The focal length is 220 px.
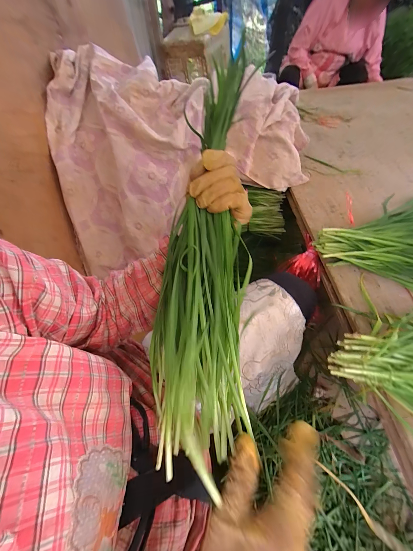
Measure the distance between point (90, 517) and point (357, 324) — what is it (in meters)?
0.41

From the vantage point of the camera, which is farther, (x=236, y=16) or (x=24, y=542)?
(x=236, y=16)

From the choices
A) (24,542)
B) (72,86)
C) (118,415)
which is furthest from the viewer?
(72,86)

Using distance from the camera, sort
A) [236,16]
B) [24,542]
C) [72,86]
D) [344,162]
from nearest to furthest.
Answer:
[24,542]
[72,86]
[344,162]
[236,16]

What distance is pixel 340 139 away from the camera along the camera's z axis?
2.668ft

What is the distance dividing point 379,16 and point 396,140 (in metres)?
1.01

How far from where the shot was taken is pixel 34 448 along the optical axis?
158 mm

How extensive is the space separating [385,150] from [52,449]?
3.383ft

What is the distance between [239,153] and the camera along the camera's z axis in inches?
23.83

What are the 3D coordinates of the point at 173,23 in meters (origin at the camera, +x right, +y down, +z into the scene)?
(-0.251, -1.928, 1.683)

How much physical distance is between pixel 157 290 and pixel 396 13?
242.1 centimetres

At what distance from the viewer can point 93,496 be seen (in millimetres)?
179

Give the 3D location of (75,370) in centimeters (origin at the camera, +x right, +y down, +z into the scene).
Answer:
(-12.6, 9.1, 21.2)

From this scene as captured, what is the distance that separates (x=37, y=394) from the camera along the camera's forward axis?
0.19 meters

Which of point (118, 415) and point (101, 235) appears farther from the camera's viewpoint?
point (101, 235)

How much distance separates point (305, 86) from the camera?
133.0 cm

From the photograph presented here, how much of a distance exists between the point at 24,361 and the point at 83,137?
697 mm

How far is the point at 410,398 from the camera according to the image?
0.29 m

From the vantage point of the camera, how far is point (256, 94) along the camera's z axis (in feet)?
1.90

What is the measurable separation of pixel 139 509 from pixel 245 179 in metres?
0.67

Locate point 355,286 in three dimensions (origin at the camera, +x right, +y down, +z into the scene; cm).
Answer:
(27.9, 2.1, 41.3)

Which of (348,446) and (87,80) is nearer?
(348,446)

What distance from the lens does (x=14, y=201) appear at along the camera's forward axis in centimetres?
52.3
